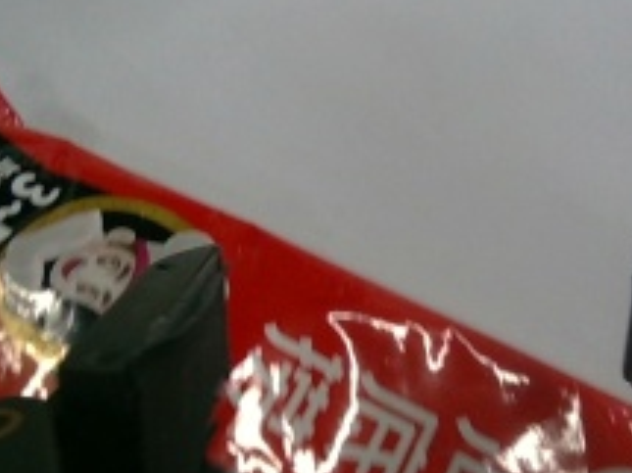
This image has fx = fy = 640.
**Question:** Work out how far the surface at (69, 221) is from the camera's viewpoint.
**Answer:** It's 13.2 centimeters away.

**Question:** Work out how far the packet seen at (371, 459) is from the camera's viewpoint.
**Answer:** It's 11.2 centimeters away.

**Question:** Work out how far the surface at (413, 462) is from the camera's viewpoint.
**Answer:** It's 11.2 centimeters away.

